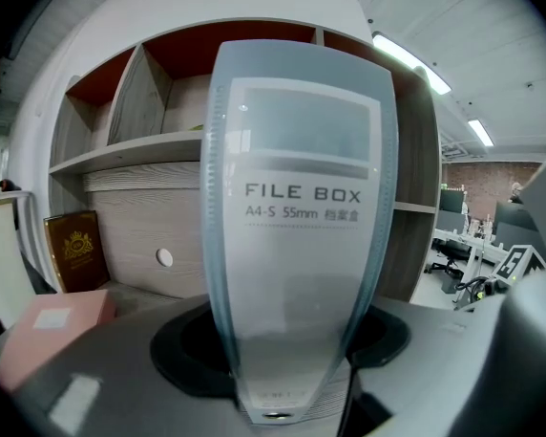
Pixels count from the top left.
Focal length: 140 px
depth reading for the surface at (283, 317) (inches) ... 2.2
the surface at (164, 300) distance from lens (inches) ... 11.6
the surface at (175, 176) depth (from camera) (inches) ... 10.0
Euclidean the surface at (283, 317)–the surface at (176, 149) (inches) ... 9.1
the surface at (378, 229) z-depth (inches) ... 1.8
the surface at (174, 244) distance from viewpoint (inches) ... 11.6
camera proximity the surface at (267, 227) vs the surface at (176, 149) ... surface at (267, 227)
